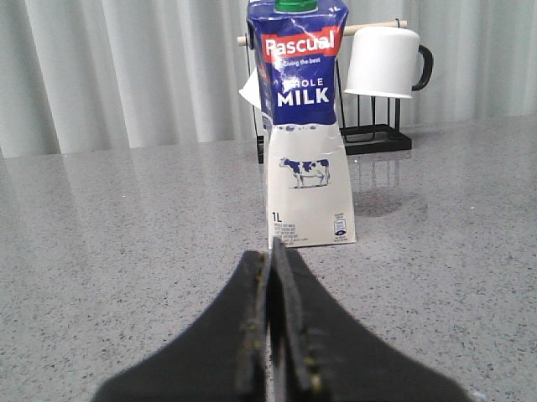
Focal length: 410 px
### In the left-right direction, how far is the milk carton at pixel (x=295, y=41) from the fingers?
Roughly 0.022 m to the right.

### Advance the TCP 0.08 m along its approach direction: would it remain short of the milk carton?
Yes

